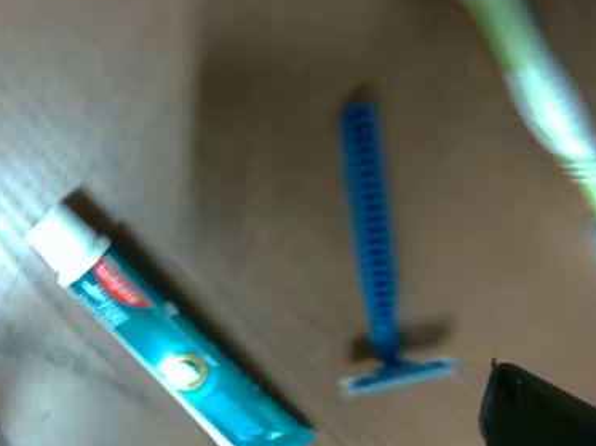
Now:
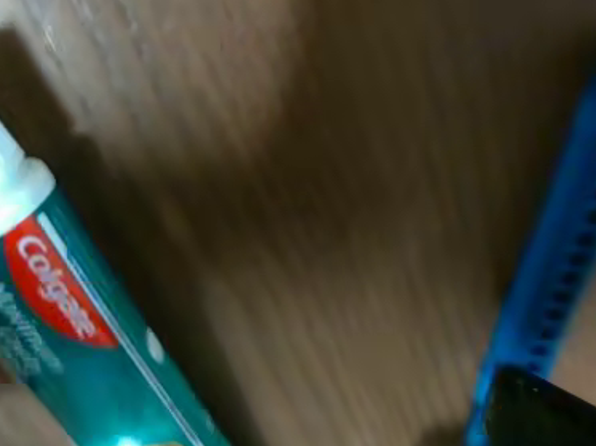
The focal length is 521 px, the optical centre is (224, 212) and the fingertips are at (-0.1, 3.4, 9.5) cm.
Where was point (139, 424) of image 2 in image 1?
[171, 345]
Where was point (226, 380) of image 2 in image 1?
[222, 327]
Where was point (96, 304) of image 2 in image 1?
[136, 289]
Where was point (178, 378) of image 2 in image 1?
[189, 324]
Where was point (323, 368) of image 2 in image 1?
[272, 313]
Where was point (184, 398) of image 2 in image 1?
[194, 333]
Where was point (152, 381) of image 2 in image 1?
[172, 323]
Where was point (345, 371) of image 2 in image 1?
[287, 313]
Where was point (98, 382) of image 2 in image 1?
[146, 325]
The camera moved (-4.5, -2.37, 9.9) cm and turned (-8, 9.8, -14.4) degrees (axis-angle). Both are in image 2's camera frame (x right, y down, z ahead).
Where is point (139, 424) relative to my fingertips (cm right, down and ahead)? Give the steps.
Match in image 1: (171, 345)
Lens distortion: small
Corrected for the turn = (171, 345) rotated by (8, -9.8, 14.4) degrees = (58, 245)
Parallax in y = 245 - 424 = -179 px
Pixels from centre = 245 - 212 = 33 px
Depth = (focal length × move down - pixels from centre × move ahead) / parallax = (521 × (-2.37) - 33 × 9.9) / (-179) = (-1234.77 - 326.7) / (-179) = -1561.47 / (-179) = 8.7 cm
Right of the camera = (x - centre x) × depth / focal length = (139 - 224) × 8.7 / 521 = -1.4 cm
Down from the camera = (y - centre y) × depth / focal length = (424 - 212) × 8.7 / 521 = 3.5 cm
Offset = (right, down, depth) - fingertips = (-1.4, 3.5, 8.7) - (-0.1, 3.4, 9.5) = (-1.3, 0.1, -0.8) cm
Between the fingers? yes
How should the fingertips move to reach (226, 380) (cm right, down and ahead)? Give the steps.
Match in image 1: (222, 327)
Lens distortion: small
Corrected for the turn = (222, 327) rotated by (8, -9.8, 14.4) degrees = (114, 239)
Parallax in y = 239 - 380 = -141 px
Pixels from centre = 239 - 212 = 27 px
Depth = (focal length × move down - pixels from centre × move ahead) / parallax = (521 × (-2.37) - 27 × 9.9) / (-141) = (-1234.77 - 267.3) / (-141) = -1502.07 / (-141) = 10.7 cm
Right of the camera = (x - centre x) × depth / focal length = (226 - 224) × 10.7 / 521 = 0.0 cm
Down from the camera = (y - centre y) × depth / focal length = (380 - 212) × 10.7 / 521 = 3.5 cm
Offset = (right, down, depth) - fingertips = (0.0, 3.5, 10.7) - (-0.1, 3.4, 9.5) = (0.1, 0.1, 1.2) cm
Between the fingers? maybe
